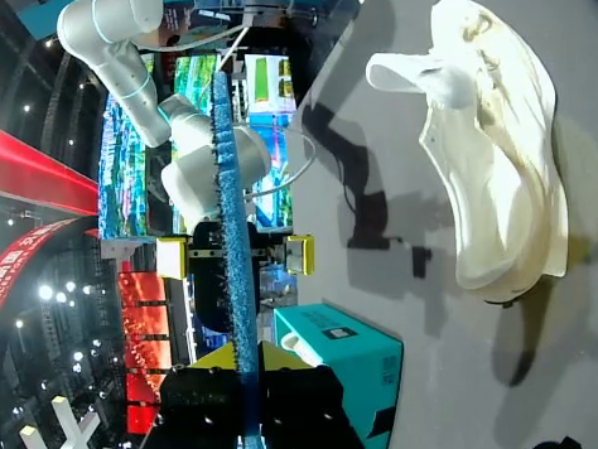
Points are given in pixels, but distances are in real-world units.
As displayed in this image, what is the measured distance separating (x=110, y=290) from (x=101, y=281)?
1.044 ft

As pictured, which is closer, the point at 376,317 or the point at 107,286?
the point at 376,317

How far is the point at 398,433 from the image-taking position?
1.128ft

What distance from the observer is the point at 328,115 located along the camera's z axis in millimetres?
614

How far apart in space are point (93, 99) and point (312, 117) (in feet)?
22.27

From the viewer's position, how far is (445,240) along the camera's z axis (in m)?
0.30

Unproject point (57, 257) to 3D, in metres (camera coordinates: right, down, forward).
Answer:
(-4.672, 0.558, 3.594)

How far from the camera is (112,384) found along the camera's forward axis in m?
4.46

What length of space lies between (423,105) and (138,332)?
22.068ft

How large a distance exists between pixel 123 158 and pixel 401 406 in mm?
2948

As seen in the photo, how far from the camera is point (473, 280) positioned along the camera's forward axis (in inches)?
5.73

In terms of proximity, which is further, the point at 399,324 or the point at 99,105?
the point at 99,105

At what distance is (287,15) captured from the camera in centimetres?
261.6

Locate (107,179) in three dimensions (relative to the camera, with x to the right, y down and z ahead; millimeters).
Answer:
(-1946, -510, 2223)

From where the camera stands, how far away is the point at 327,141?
64.5cm

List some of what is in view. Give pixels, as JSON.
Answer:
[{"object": "insole", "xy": [231, 196]}, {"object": "shoe", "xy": [498, 158]}]

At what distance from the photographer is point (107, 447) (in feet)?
10.96

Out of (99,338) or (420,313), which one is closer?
(420,313)
